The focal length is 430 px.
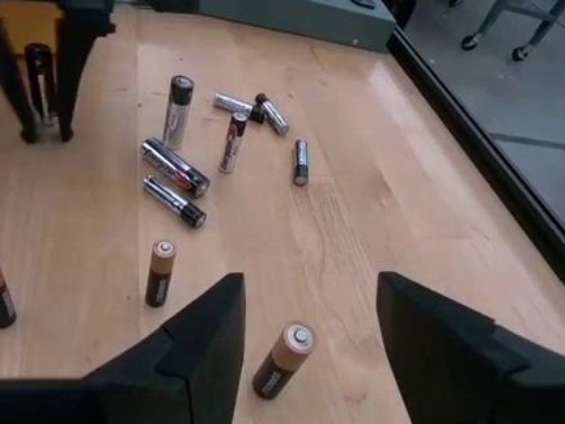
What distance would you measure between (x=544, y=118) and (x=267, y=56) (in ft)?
9.907

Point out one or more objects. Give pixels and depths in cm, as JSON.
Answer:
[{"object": "dark copper-topped battery", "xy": [281, 359], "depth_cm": 16.7}]

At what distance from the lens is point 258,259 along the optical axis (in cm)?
24.5

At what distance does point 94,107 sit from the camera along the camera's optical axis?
0.292 meters

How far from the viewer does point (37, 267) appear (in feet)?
0.654

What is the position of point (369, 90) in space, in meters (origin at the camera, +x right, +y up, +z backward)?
(0.089, 0.124, -0.440)

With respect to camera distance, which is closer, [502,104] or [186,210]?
[186,210]

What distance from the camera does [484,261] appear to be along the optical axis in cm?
30.8

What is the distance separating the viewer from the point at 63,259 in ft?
0.679

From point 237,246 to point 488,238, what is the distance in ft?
0.658

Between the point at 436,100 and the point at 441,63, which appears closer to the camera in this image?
the point at 436,100

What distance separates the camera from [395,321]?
0.094 m

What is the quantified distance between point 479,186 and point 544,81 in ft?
11.955

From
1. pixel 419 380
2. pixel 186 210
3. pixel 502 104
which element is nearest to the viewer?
pixel 419 380

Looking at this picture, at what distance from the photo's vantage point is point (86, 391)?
35 millimetres

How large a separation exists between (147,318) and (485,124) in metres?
2.668

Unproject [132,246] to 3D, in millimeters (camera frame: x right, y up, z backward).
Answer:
(-80, -18, -224)

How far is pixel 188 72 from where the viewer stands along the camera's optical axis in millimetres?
360
